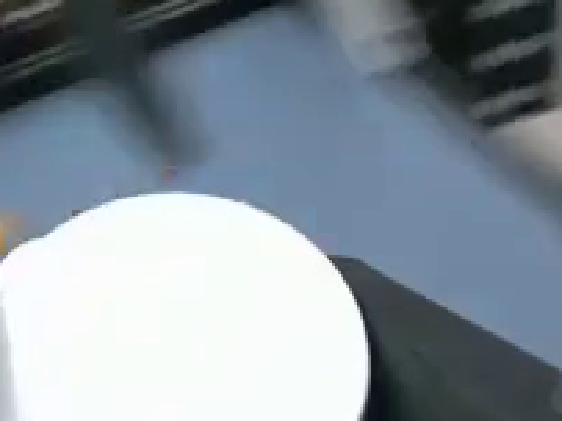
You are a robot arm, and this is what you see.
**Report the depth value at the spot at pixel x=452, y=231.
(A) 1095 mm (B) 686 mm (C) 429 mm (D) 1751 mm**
(C) 429 mm

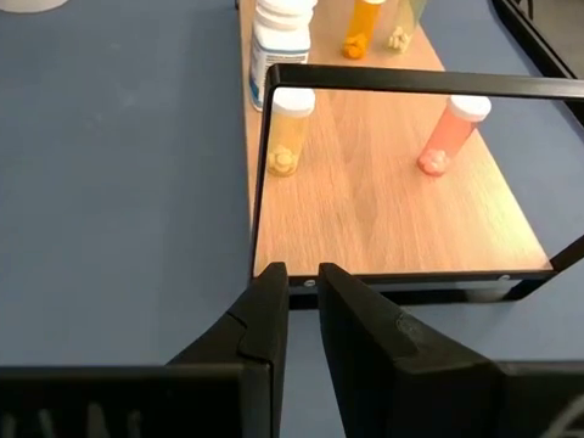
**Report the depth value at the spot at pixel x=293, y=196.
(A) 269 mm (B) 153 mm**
(A) 269 mm

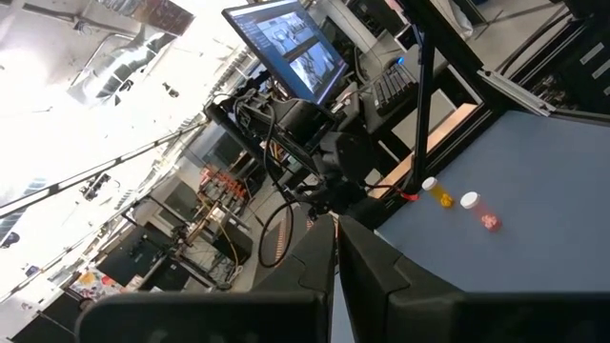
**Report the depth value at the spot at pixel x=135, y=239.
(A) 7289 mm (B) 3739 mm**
(B) 3739 mm

